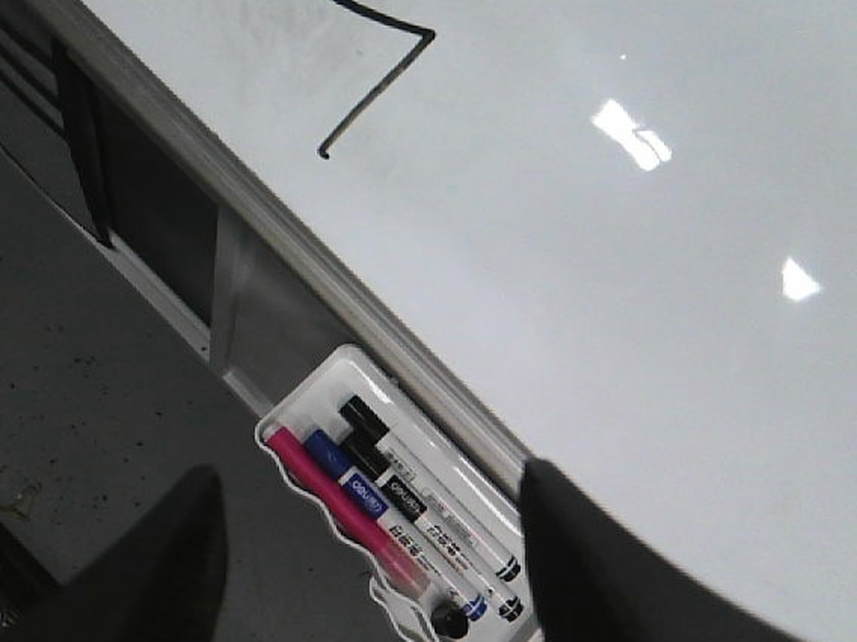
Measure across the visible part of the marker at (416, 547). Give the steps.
Real span ≈ 14.2 cm
Edge pixels: (309, 436), (481, 615)
Span in pixels = √((481 − 309)² + (615 − 436)²) = 248 px
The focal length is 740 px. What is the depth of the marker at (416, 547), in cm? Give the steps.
Depth = focal length × real span ÷ span in pixels = 740 × 14.2 ÷ 248 = 42.4 cm
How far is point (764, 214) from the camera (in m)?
0.24
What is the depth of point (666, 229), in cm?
25.7
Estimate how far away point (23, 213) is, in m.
1.17
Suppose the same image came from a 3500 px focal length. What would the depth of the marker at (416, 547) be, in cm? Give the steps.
Depth = focal length × real span ÷ span in pixels = 3500 × 14.2 ÷ 248 = 200.4 cm
